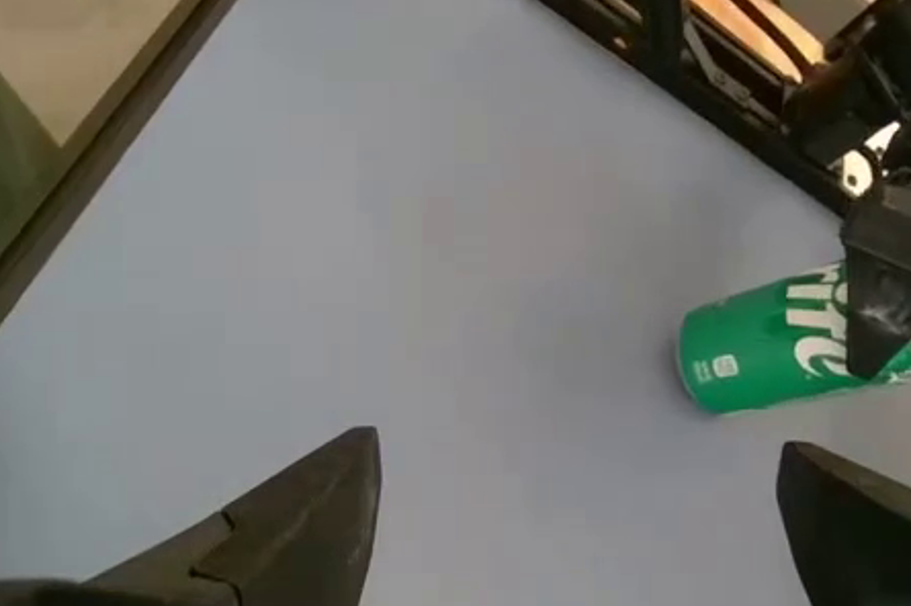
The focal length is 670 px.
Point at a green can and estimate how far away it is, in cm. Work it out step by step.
Pixel: (762, 351)
Endpoints: (797, 277), (820, 393)
Apparent span = √((820 - 797)² + (393 - 277)²) = 118 px
Actual span ≈ 5.8 cm
Distance = focal length · actual span / apparent span = 670 · 5.8 / 118 = 32.9 cm
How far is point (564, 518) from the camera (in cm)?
32.7
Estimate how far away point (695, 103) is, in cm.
46.4
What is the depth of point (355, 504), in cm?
9.0
